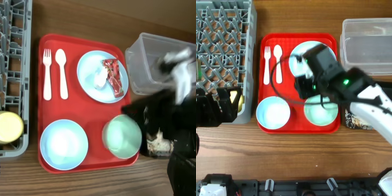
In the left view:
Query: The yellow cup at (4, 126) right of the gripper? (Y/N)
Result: N
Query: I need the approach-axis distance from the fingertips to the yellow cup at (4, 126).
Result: 201 millimeters
